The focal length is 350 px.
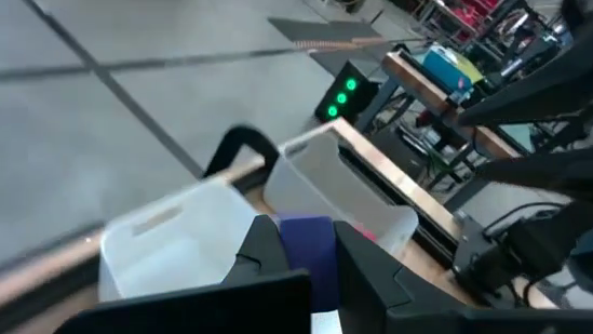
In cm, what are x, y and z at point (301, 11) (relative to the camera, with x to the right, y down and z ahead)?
(6.8, -189.8, 432.5)

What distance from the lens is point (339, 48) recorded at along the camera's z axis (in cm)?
397.9

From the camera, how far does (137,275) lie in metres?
0.328

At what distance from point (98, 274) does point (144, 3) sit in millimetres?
2899

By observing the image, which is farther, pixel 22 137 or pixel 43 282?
pixel 22 137

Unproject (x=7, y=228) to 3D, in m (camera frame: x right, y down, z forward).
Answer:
(-0.906, 0.193, 1.100)

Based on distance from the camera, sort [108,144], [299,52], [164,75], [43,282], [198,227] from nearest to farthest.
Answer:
1. [43,282]
2. [198,227]
3. [108,144]
4. [164,75]
5. [299,52]

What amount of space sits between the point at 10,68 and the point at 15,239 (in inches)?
36.33

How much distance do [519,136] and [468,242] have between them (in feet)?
3.755

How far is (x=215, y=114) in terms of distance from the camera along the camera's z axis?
208.8 cm

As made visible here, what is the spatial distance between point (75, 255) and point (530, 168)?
35.7 cm

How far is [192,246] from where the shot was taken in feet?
1.230

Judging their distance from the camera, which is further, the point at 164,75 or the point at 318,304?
the point at 164,75

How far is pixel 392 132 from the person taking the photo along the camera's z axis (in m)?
2.552

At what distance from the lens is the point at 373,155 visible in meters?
0.746

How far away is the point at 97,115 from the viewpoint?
1.633 m

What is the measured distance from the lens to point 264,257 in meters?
0.072

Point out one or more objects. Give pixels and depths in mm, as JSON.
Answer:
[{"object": "purple block", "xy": [311, 249], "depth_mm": 90}]
